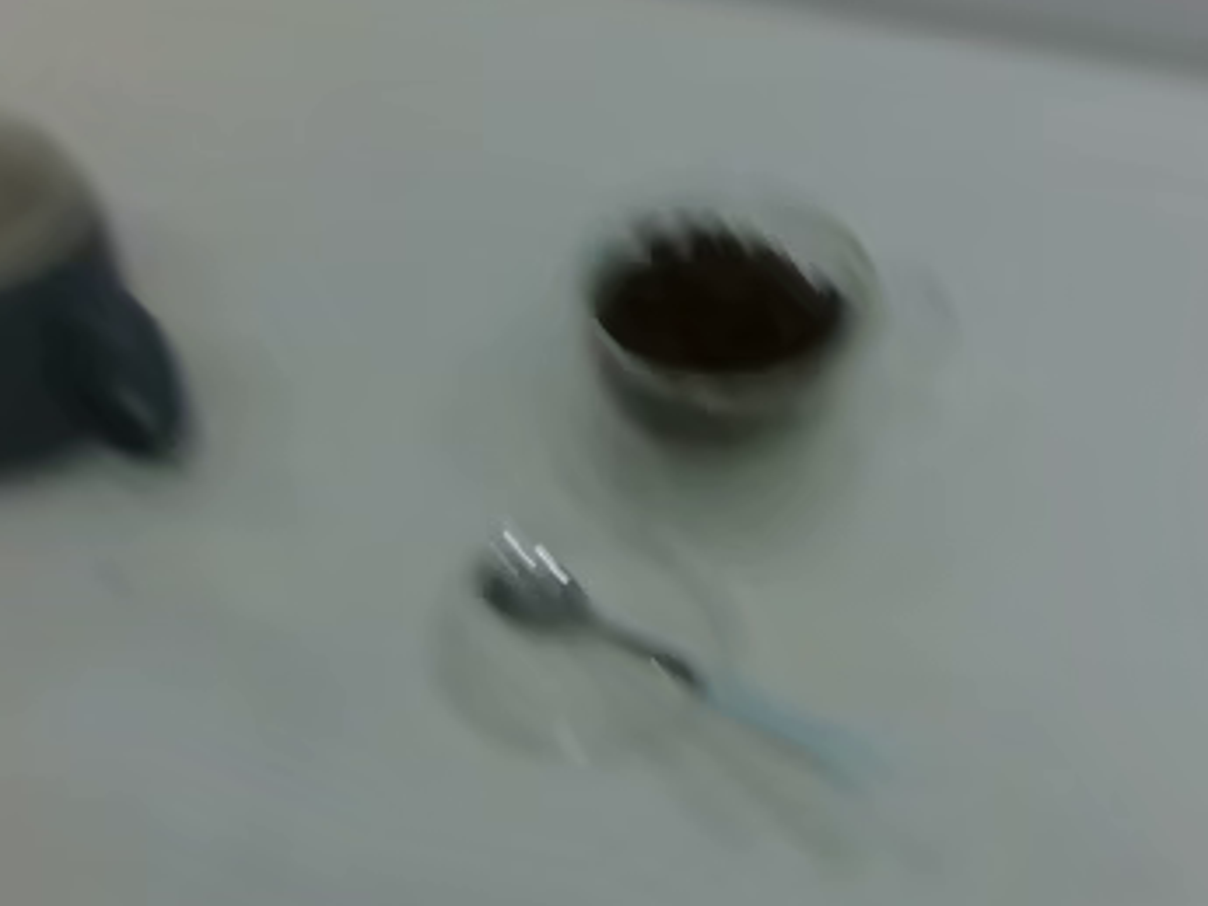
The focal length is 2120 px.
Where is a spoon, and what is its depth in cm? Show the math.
Position in the image: (530, 585)
Edge pixels: (480, 559), (866, 773)
Apparent size = √((866 − 480)² + (773 − 559)²) = 441 px
Real size ≈ 12.8 cm
Distance from the camera = focal length × real size / apparent size = 2120 × 12.8 / 441 = 61.5 cm
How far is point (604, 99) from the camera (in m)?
0.739
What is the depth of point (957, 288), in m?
0.691
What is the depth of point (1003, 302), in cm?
68.8
